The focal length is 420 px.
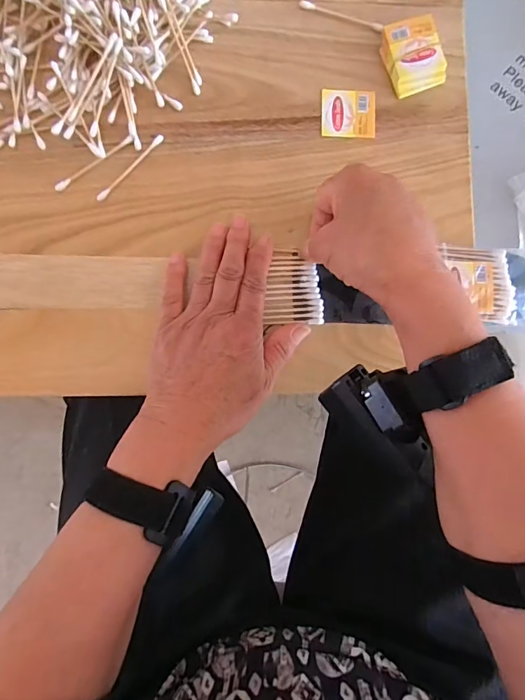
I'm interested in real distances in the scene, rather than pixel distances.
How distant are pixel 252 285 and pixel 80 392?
15.9cm

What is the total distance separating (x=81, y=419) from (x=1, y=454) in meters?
0.604

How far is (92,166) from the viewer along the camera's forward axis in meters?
0.324

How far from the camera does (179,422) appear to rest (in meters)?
0.268

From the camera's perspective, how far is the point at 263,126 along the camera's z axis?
1.086 ft

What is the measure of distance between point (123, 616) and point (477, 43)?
549 millimetres

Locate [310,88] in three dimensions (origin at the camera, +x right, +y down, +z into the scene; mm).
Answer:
(39, -212, 331)

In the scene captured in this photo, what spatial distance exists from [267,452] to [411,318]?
2.108ft

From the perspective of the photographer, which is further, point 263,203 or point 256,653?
point 263,203

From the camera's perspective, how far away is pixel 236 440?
0.833 m

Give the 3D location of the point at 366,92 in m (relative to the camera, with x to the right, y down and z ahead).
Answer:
(0.085, -0.208, 0.329)

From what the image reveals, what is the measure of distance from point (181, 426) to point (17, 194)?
0.227m

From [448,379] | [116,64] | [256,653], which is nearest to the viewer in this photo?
[448,379]

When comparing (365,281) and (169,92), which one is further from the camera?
(169,92)

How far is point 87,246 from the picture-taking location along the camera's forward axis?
0.328 m

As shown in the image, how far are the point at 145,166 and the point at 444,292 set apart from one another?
0.806 ft

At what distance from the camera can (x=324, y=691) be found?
0.839 feet

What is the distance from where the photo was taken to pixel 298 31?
333mm

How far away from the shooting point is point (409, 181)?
32.9 centimetres

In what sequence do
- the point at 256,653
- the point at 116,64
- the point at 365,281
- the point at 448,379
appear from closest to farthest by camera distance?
1. the point at 448,379
2. the point at 365,281
3. the point at 256,653
4. the point at 116,64

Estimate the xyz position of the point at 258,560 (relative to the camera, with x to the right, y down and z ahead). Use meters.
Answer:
(-0.002, 0.180, 0.363)

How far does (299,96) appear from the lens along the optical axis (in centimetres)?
33.1

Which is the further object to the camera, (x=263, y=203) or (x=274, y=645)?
(x=263, y=203)
